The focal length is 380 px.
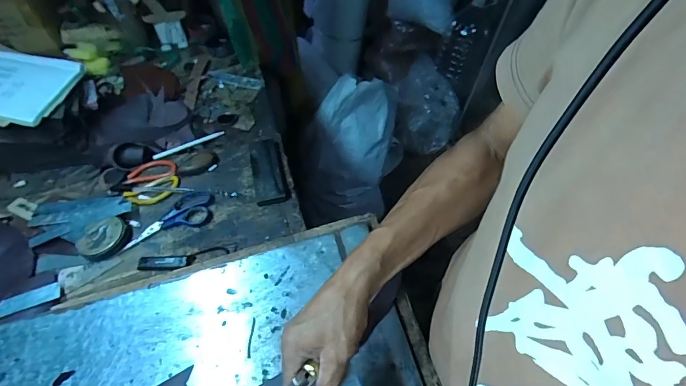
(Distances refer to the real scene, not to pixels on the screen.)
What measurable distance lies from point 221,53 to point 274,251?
0.623 meters

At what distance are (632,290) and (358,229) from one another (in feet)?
1.300

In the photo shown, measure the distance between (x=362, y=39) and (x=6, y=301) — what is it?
180.2 centimetres

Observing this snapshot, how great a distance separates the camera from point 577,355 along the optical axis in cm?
23.8

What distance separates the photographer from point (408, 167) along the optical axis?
1.697 m

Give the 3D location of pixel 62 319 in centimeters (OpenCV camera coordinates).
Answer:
(-39.8, 17.9, 54.0)

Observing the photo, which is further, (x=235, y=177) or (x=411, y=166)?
(x=411, y=166)

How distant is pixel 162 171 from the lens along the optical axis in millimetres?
710

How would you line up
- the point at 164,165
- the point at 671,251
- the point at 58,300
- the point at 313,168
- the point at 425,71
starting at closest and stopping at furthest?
1. the point at 671,251
2. the point at 58,300
3. the point at 164,165
4. the point at 313,168
5. the point at 425,71

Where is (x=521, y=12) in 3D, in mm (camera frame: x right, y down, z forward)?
(635, -640, 1351)

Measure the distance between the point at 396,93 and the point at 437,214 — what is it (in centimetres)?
118.4

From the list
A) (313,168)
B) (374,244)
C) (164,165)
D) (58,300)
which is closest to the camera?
(374,244)

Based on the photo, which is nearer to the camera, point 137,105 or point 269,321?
point 269,321

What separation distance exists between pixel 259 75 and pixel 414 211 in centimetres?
65.1

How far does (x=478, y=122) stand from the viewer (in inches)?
68.24

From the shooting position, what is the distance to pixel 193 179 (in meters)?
0.702

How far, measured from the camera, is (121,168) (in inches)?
27.88

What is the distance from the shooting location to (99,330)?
1.734 ft

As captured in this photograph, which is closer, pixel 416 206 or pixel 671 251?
pixel 671 251

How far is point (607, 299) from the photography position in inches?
8.15

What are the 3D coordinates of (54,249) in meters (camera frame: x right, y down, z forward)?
(-0.478, 0.093, 0.629)

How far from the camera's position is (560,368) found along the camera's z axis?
252 mm

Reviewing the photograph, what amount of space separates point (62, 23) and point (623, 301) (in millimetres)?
1272
